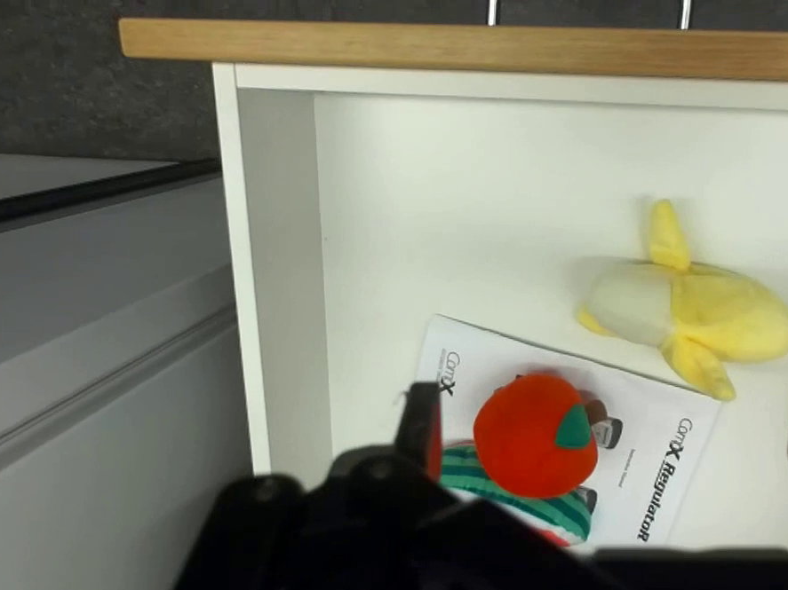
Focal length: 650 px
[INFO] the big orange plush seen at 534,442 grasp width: 2.9 in.
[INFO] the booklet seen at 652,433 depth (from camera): 18.7 in.
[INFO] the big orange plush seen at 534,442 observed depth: 15.9 in.
